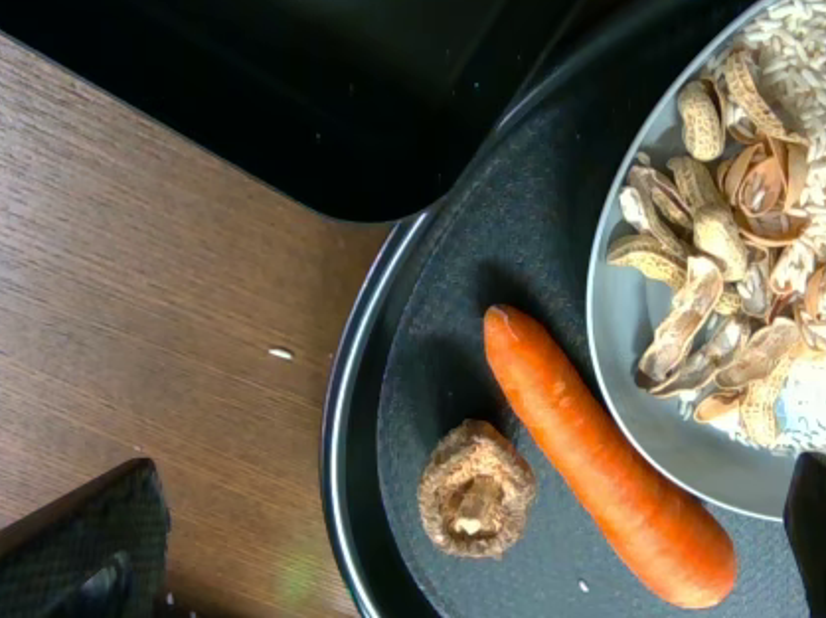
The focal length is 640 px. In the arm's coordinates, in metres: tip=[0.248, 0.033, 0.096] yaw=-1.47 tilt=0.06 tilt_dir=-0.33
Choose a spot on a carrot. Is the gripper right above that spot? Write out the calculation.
Carrot: pixel (609, 464)
Spot straight below the gripper: (471, 240)
Error right in the image ≈ 0.042 m
Error up in the image ≈ -0.064 m
Image right, in the arm's axes = (cos(yaw), sin(yaw)) = (cos(-1.47), sin(-1.47)) = (0.101, -0.995)
Image up, in the arm's axes = (-sin(yaw), cos(yaw)) = (0.995, 0.101)
Move = error right × image right + error up × image up = 0.042 × (0.101, -0.995) + (-0.064) × (0.995, 0.101) = (-0.059, -0.048) m
Target = tip + move = (0.248, 0.033) + (-0.059, -0.048) = (0.189, -0.015) m
Distance to move = √((-0.059)² + (-0.048)²) = 0.076 m
Lined up (within 0.02 m)? 0.076 ≥ 0.02, so no
